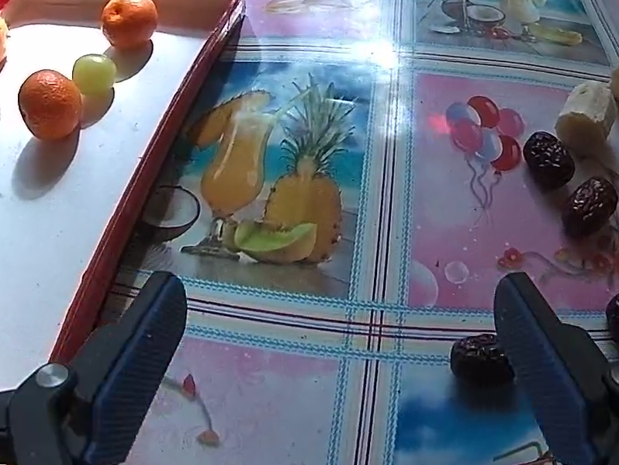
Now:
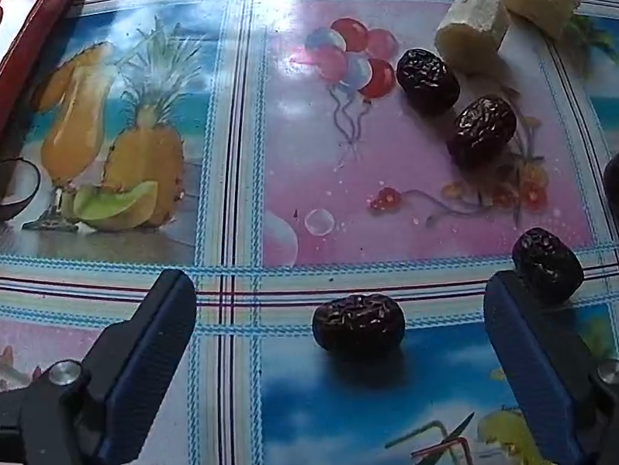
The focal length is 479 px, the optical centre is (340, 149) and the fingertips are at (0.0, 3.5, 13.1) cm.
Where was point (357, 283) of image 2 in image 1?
[484, 325]
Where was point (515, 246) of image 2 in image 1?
[609, 304]
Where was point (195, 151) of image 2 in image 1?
[352, 202]
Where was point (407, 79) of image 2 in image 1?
[533, 158]
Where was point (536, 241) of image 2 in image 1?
out of view
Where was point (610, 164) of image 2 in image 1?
out of view
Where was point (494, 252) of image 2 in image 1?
[591, 308]
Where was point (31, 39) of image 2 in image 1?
[196, 80]
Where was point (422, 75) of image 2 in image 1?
[547, 156]
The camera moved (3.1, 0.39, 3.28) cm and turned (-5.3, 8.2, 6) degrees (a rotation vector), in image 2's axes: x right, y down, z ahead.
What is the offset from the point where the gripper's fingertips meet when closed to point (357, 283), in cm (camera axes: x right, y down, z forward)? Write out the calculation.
Same point in image 1: (484, 325)
Lens distortion: too large to triangulate
Estimated depth ≈ 15.1 cm
Right of the camera ≈ 0.6 cm
Down from the camera ≈ 4.4 cm
From the fingertips = (right, down, depth) - fingertips = (0.6, 4.4, 15.1) - (0.0, 3.5, 13.1) = (0.6, 0.9, 2.0) cm
Would closing now pinch that exact spot? no
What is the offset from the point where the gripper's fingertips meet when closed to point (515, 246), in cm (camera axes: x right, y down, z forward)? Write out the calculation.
Same point in image 1: (609, 304)
Lens distortion: too large to triangulate
Estimated depth ≈ 15.2 cm
Right of the camera ≈ 5.9 cm
Down from the camera ≈ 3.3 cm
From the fingertips = (right, down, depth) - fingertips = (5.9, 3.3, 15.2) - (0.0, 3.5, 13.1) = (5.9, -0.2, 2.1) cm
Would closing now pinch that exact spot? no
